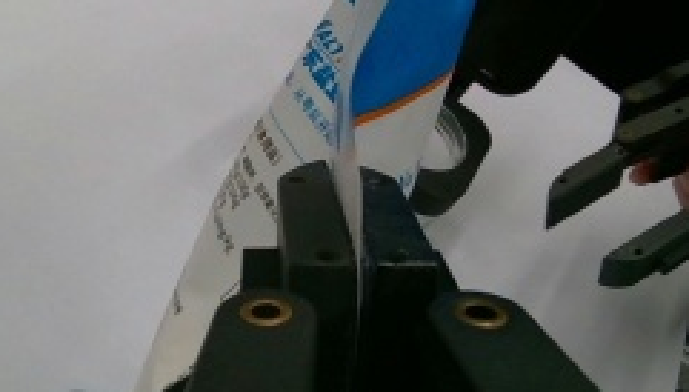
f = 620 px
Which has more distance from the camera: point (310, 193) or point (604, 364)? point (604, 364)
What's the depth to point (647, 141)? 27.3 centimetres
how much deeper in the frame is point (570, 178) than point (218, 376) 20.4 centimetres
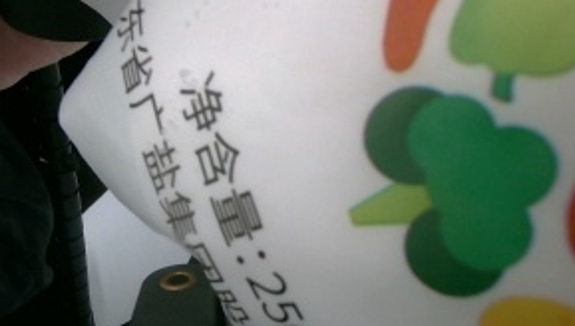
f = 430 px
Which has more distance from the camera: point (144, 227) or the white container at (478, 148)? point (144, 227)
What's the depth to point (303, 68)? 5.8 centimetres
how much deeper in the frame is point (130, 307) than point (239, 58) 20.1 centimetres
